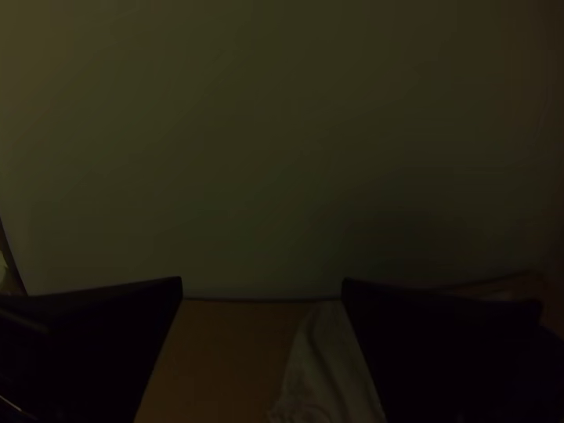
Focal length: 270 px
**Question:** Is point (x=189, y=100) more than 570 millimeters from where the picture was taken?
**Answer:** Nope.

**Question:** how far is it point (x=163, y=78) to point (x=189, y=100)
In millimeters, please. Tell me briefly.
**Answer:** I'd say 50 millimeters.

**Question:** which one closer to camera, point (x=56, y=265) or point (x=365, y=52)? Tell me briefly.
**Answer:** Point (x=365, y=52) sits closer.

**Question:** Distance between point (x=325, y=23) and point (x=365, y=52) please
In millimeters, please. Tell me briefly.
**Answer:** Close to 69 millimeters.

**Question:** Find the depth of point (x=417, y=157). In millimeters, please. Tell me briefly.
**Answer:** Looks like 409 millimeters.

